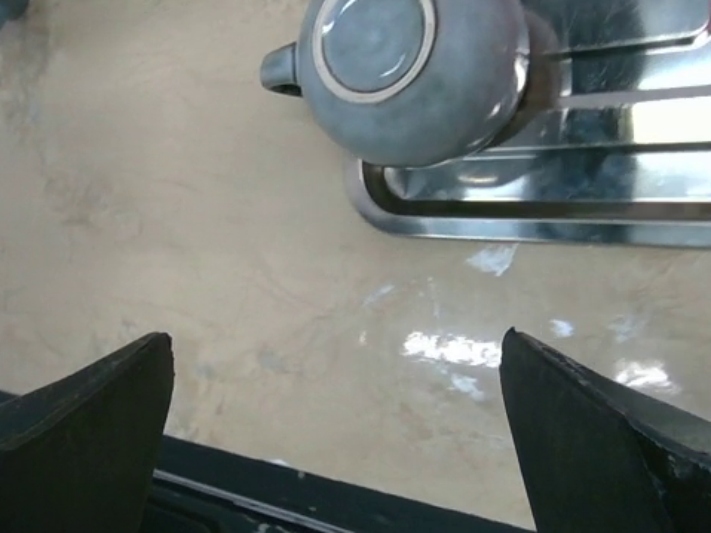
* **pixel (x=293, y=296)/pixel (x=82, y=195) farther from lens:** pixel (x=82, y=195)
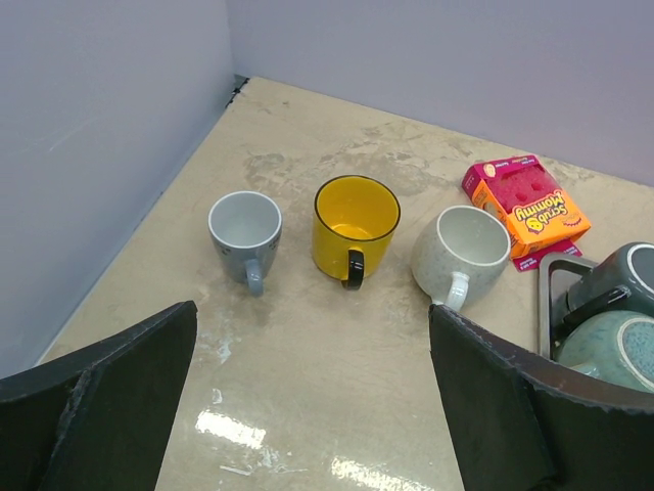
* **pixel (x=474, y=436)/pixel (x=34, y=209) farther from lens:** pixel (x=34, y=209)
